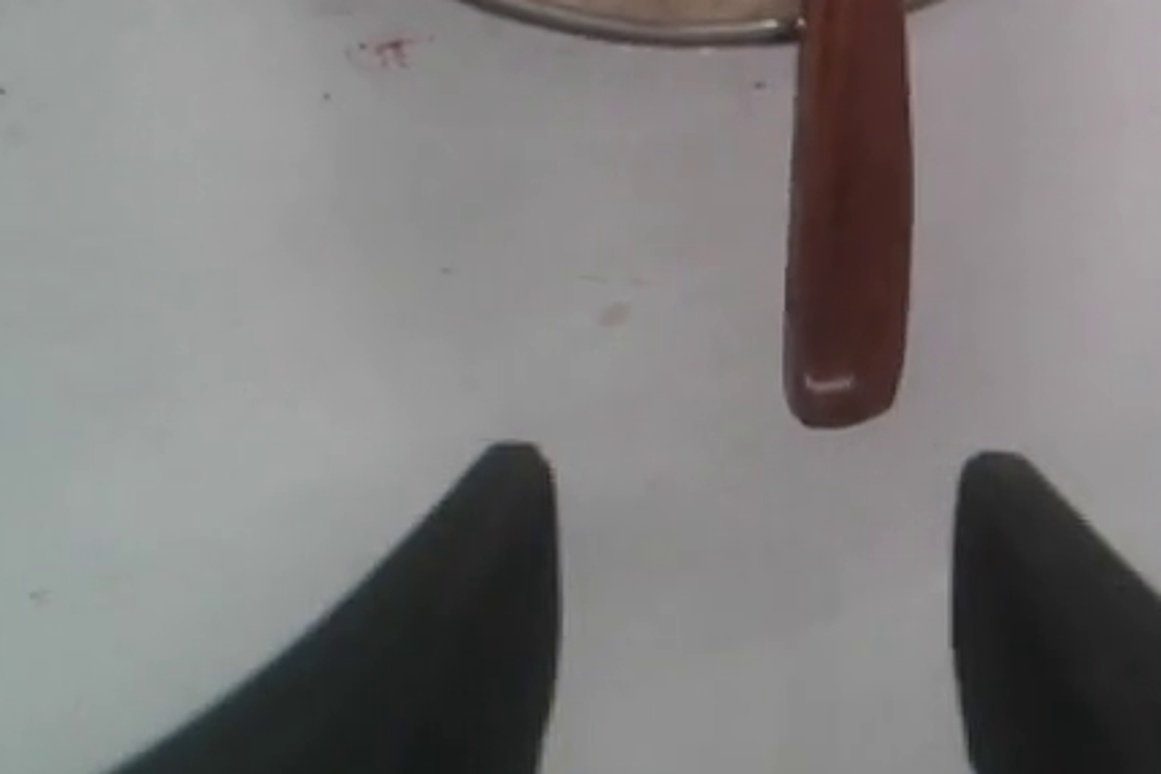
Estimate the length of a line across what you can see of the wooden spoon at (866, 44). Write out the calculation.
Real size ≈ 1.2 cm
Opposite edges: (802, 43), (905, 46)
Apparent size = sqrt((905 - 802)^2 + (46 - 43)^2) = 103 px
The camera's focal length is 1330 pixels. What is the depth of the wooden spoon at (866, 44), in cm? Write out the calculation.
Distance from the camera = focal length * real size / apparent size = 1330 * 1.2 / 103 = 15.5 cm
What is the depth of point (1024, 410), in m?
0.296
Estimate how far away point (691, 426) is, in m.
0.268
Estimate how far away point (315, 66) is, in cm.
20.9
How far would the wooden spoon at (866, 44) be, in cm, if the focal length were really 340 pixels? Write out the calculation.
Distance from the camera = focal length * real size / apparent size = 340 * 1.2 / 103 = 4.0 cm
